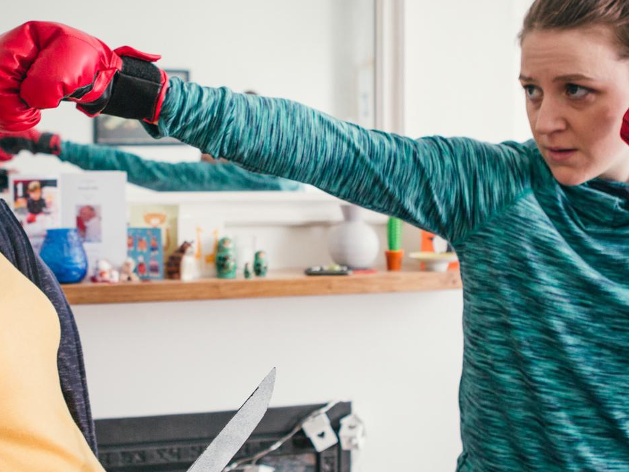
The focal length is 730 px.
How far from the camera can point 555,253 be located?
1.06 metres

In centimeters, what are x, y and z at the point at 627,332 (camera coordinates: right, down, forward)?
(42, 13, 108)

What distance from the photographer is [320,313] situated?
6.17 ft

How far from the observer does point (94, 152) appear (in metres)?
1.67

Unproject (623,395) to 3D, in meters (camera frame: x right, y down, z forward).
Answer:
(0.42, 0.22, 1.07)

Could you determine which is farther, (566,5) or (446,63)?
(446,63)

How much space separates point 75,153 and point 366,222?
765 mm

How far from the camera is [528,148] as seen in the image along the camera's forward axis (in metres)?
1.13

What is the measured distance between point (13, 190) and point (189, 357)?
58 centimetres

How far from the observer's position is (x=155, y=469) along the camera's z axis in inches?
67.8

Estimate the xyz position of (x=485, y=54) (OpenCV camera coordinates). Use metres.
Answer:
(0.43, -0.47, 1.99)

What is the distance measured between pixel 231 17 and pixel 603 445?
4.14 feet

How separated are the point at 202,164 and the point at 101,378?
1.89ft

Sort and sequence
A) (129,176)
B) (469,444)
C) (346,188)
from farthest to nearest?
1. (129,176)
2. (469,444)
3. (346,188)

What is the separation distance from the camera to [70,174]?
163 centimetres

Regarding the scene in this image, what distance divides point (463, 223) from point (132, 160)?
93 centimetres

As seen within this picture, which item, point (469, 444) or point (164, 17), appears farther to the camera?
point (164, 17)

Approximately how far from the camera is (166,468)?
1.73 m

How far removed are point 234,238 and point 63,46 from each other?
1.00 m

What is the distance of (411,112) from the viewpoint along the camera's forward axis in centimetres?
193

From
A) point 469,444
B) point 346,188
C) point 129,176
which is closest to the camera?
point 346,188

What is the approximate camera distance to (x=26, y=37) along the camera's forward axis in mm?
887
